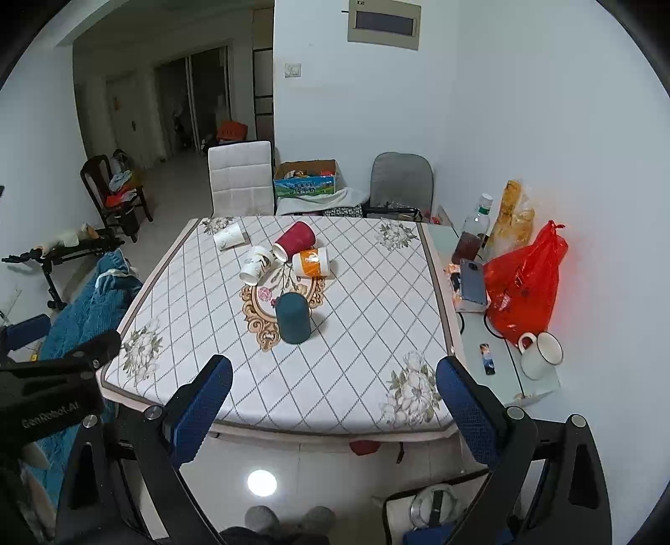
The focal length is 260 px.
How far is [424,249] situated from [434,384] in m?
0.451

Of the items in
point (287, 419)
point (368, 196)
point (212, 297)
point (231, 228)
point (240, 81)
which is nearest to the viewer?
point (287, 419)

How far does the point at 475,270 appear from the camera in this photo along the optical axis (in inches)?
24.44

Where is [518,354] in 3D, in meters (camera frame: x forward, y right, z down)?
(0.512, 0.472, 0.176)

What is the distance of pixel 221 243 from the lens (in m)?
0.721

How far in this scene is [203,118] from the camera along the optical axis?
3530 millimetres

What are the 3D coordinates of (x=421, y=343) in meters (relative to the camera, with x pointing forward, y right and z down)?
(0.543, 0.199, 0.131)

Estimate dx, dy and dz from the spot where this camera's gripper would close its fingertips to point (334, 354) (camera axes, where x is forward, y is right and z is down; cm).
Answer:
(39.2, 0.3, 10.9)

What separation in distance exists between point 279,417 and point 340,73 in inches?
60.31

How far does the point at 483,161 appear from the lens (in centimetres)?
83.6

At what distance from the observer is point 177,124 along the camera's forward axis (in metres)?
3.705

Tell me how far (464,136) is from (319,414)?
127.5 centimetres

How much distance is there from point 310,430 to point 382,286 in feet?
1.290

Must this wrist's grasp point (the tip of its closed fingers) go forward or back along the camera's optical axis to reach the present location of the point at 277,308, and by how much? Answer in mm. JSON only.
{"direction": "forward", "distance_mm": 358}

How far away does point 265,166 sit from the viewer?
4.418ft

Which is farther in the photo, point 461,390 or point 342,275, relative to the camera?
point 342,275

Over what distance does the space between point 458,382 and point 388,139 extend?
5.099ft

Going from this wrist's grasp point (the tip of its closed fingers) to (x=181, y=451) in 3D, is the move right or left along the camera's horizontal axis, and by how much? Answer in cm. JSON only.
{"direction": "left", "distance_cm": 5.1}

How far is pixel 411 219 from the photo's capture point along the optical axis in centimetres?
141.0

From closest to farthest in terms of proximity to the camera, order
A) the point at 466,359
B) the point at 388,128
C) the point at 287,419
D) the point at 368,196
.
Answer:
the point at 287,419 → the point at 466,359 → the point at 388,128 → the point at 368,196

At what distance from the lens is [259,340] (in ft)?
1.760

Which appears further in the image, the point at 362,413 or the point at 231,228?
the point at 231,228

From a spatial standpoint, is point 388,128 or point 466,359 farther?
point 388,128

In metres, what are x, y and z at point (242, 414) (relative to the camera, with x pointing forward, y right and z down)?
(0.418, -0.169, 0.244)

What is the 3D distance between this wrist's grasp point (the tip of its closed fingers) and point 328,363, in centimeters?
39.6

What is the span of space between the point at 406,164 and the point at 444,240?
0.801 metres

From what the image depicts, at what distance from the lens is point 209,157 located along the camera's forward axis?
127.5cm
